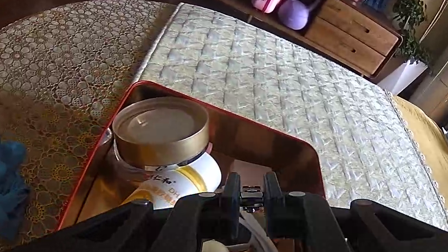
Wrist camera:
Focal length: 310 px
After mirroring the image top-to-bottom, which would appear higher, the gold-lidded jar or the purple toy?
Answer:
The gold-lidded jar
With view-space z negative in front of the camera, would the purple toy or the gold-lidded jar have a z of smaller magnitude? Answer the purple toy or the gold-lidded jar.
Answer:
The gold-lidded jar
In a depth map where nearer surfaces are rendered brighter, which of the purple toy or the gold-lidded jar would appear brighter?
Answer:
The gold-lidded jar
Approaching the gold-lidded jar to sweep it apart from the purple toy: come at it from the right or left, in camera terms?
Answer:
Right
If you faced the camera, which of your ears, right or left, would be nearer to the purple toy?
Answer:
Left
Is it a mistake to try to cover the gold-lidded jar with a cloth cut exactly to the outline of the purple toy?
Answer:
No
